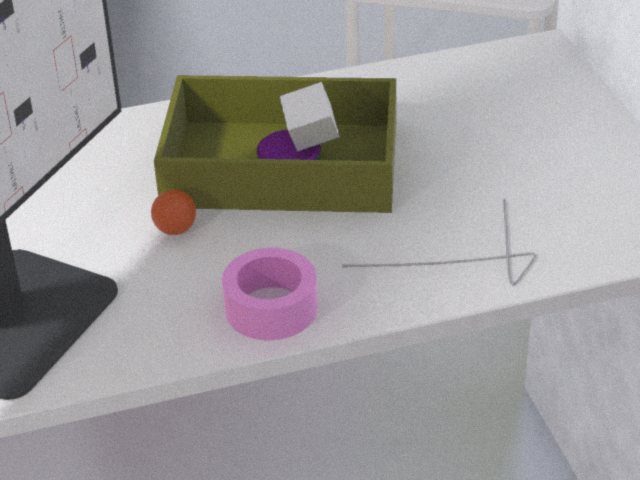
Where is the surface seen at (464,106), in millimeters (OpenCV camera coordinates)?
(203, -188, 1990)

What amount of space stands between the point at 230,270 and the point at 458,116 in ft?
1.584

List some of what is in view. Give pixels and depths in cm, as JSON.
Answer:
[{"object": "box", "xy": [309, 116], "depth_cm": 182.2}]

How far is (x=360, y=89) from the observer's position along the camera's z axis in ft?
6.295

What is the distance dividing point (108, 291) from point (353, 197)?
13.16 inches

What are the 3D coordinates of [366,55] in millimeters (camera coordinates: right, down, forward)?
(117, -465, 3566)

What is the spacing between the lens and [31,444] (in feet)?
8.419

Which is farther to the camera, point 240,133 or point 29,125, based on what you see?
point 240,133

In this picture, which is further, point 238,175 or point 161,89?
point 161,89

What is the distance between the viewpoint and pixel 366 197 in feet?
5.883

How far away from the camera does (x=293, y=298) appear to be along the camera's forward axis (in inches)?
63.42

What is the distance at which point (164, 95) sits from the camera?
3.450m

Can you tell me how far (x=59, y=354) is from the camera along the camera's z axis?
160.8 cm

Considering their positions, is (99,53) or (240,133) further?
(240,133)

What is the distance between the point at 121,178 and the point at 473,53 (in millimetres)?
572

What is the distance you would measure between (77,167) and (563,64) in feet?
2.360

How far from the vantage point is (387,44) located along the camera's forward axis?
11.193 ft

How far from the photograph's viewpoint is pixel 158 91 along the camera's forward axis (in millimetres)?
3464
